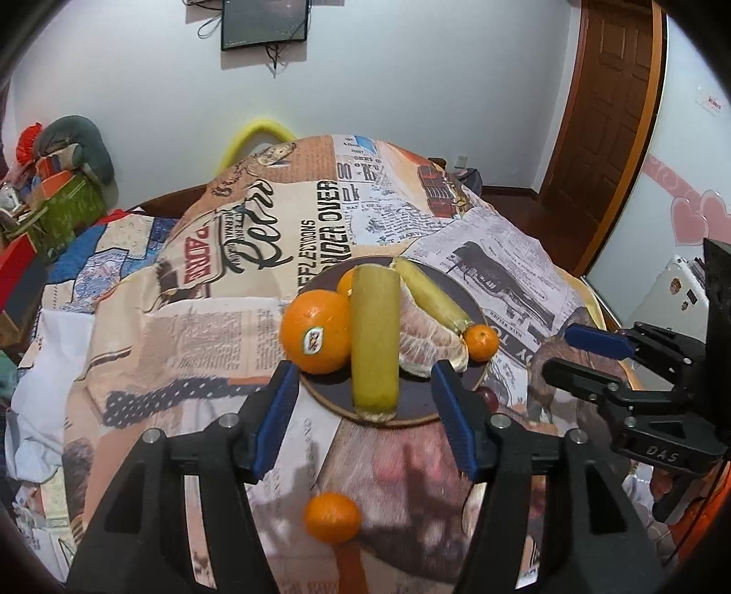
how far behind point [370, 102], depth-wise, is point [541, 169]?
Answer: My estimate is 0.60 meters.
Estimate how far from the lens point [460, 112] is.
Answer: Roughly 1.39 meters from the viewpoint.
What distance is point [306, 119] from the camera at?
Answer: The depth is 1.21 meters.
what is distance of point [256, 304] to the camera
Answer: Roughly 0.27 meters from the viewpoint.
